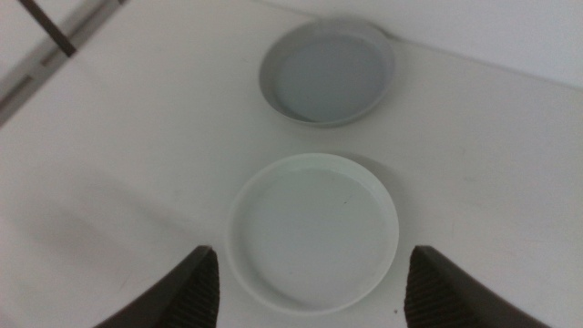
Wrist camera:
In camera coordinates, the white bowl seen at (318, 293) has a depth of 16.3 inches.
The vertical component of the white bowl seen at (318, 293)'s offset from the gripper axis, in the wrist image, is 7.5 inches down.
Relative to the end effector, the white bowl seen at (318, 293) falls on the right.
